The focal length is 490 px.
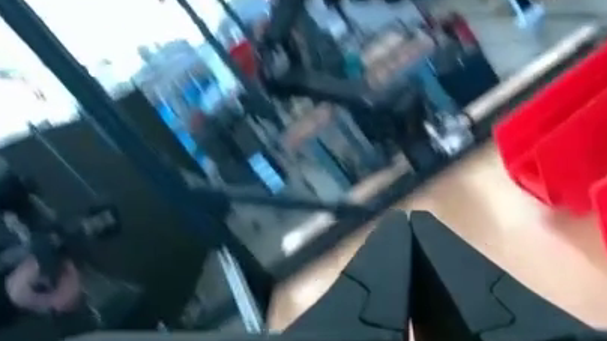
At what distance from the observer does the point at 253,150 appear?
2.434 m

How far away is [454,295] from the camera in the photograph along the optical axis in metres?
0.069

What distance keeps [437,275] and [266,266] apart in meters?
0.832

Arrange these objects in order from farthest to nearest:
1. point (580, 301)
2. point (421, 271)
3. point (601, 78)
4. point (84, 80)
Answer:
point (84, 80), point (601, 78), point (580, 301), point (421, 271)

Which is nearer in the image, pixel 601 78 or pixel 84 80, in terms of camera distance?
pixel 601 78

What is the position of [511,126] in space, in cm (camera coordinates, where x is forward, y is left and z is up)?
(55.2, -24.6, 5.1)

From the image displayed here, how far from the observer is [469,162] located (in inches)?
29.67

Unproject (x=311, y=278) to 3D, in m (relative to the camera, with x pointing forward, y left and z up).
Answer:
(0.807, -0.016, -0.175)

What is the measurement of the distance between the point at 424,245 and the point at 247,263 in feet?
2.625

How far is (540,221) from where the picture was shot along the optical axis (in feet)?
1.669

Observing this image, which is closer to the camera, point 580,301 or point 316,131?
point 580,301

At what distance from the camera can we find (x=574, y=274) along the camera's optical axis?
416mm

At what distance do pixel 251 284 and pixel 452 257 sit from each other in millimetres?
810

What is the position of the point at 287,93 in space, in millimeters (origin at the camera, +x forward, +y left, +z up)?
(898, 26, 140)

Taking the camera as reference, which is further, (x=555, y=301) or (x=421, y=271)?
(x=555, y=301)

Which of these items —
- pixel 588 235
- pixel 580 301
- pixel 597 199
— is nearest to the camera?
pixel 597 199

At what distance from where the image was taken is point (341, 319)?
62mm

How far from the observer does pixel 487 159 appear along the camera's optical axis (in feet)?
2.355

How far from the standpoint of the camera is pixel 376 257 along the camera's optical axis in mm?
80

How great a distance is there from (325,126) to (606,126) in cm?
186.2

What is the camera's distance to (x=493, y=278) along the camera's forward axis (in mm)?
70

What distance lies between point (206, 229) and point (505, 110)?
0.535 meters

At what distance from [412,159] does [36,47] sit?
595mm
